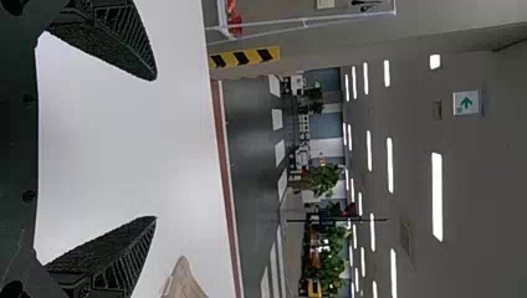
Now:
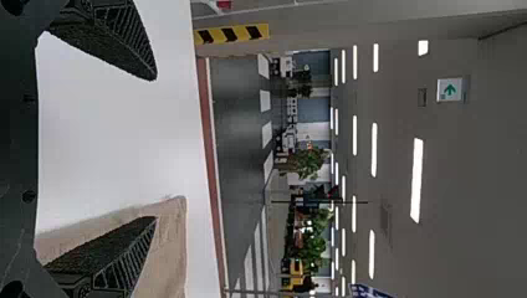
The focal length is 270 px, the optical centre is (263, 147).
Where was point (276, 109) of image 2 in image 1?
[288, 127]
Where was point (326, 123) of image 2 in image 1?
[339, 139]
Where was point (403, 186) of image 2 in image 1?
[423, 203]
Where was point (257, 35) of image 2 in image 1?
[268, 57]
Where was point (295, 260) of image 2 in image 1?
[313, 281]
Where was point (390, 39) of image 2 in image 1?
[400, 55]
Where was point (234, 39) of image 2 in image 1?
[245, 62]
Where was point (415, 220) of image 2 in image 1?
[439, 238]
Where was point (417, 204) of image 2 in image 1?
[439, 220]
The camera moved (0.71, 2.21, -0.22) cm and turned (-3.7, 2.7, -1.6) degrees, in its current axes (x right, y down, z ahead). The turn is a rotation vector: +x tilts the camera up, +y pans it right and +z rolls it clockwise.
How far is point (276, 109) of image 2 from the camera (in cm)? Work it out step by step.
In image 1: (288, 127)
Lens distortion: small
Corrected for the turn = (288, 127) rotated by (3.7, -2.7, 1.6) degrees = (276, 110)
Parallax in y = 110 - 109 = 1 px, too small to triangulate
Depth: about 940.4 cm
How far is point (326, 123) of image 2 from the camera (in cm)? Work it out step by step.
In image 1: (339, 139)
Lens distortion: small
Corrected for the turn = (339, 139) rotated by (3.7, -2.7, 1.6) degrees = (326, 124)
Parallax in y = 124 - 123 = 1 px, too small to triangulate
Depth: about 1012.6 cm
